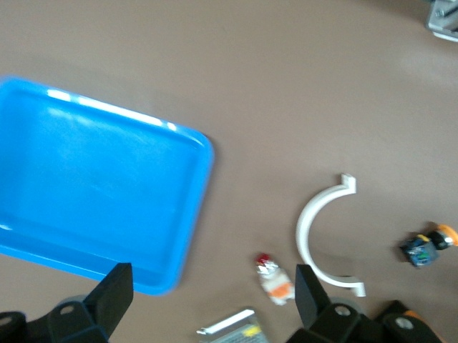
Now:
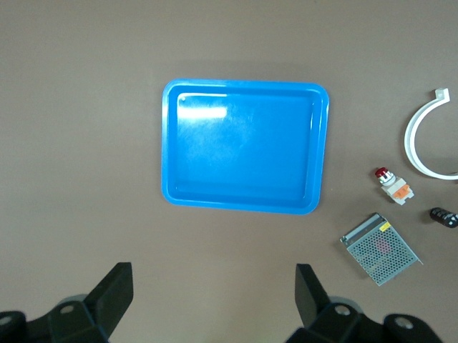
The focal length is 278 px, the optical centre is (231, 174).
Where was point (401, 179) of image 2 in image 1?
[282, 274]
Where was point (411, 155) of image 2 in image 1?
[302, 246]
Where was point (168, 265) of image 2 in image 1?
out of view
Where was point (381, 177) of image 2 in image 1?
[259, 266]
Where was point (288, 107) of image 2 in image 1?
[166, 151]
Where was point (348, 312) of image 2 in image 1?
on the gripper
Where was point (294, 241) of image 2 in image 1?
[142, 323]
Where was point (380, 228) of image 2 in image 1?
[247, 332]
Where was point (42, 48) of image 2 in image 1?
out of view
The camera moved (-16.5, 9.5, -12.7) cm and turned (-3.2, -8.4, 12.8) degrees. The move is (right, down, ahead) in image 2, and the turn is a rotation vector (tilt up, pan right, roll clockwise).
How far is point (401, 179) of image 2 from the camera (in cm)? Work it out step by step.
In image 1: (282, 274)
Lens distortion: small
Without the rotation = (282, 274) rotated by (3.2, 8.4, -12.8) degrees = (344, 242)
Shift in y = 242 - 179 = 63 px
Pixels from centre = 242 - 174 = 68 px
Depth = (focal length * move down - pixels from centre * move ahead) / shift = (278 * 9.5 - 68 * (-12.7)) / 63 = (2641 - (-863.6)) / 63 = 3504.6 / 63 = 55.6 cm
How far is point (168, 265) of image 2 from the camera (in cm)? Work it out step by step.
In image 1: out of view, so can't triangulate
Depth: about 65.5 cm
